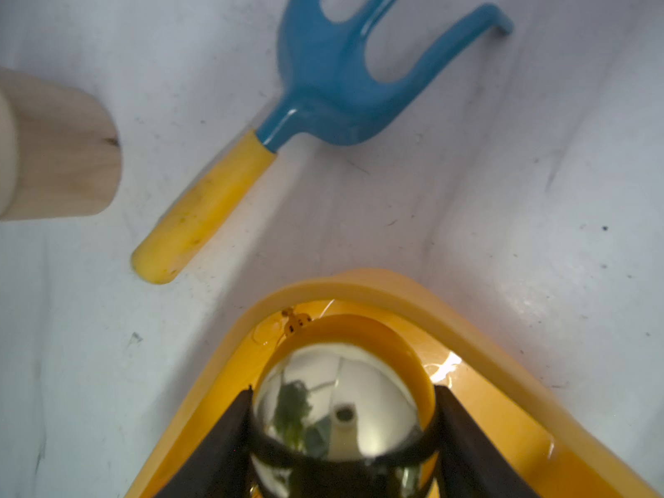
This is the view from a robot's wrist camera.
Query: Please compute the straight-line distance between the spot at pixel 566,112 and the spot at pixel 214,253. Give it in cm.
Result: roughly 18.3 cm
Query: What's the range from the camera to the spot at pixel 316,423? Give it in cm.
Result: roughly 6.6 cm
Query: Determine whether the spot at pixel 74,315 is positioned at a distance of less than 10 cm from the camera.
Result: no
Query: I want to know how far the spot at pixel 65,460 is from the camera. Give it in cm.
Result: roughly 25.1 cm
